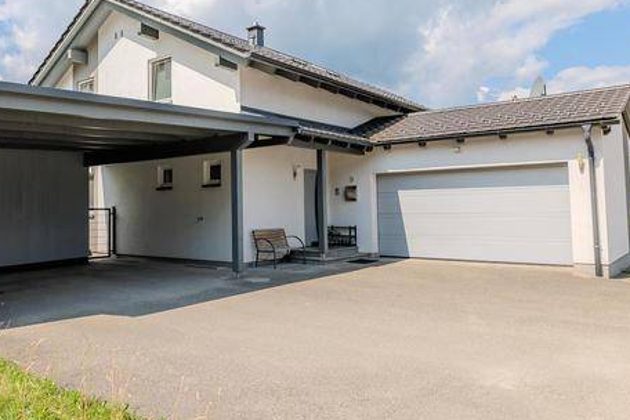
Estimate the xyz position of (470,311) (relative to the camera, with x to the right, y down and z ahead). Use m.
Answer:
(2.11, 1.41, 7.78)

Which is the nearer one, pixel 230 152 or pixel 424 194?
pixel 230 152

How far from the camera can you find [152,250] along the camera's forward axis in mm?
13318

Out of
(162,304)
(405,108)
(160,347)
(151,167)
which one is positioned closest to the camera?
(160,347)

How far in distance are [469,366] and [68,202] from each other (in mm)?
10292

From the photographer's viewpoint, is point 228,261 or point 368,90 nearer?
point 228,261

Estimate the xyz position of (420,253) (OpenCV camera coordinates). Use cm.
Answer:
(258, 107, 1375)

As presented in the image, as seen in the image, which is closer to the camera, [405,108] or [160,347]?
[160,347]

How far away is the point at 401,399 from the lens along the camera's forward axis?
4.27 metres

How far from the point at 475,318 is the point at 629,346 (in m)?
1.66

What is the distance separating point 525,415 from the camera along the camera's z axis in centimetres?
411

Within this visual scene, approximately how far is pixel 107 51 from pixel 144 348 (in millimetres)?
11640

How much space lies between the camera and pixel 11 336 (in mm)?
5595

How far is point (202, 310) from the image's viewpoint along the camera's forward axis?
737 centimetres

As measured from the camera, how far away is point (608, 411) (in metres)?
4.29

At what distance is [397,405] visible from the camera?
4.15 metres

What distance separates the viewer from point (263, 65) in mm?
11750

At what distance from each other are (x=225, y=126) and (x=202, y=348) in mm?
4900

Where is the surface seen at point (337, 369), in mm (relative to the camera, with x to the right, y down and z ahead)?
(167, 1476, 4945)

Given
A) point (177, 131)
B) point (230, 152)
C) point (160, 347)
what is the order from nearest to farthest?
point (160, 347), point (177, 131), point (230, 152)

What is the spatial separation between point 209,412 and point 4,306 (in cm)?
536

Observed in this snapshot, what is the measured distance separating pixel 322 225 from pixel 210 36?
5.27 meters

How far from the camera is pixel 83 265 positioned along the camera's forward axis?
39.5 feet
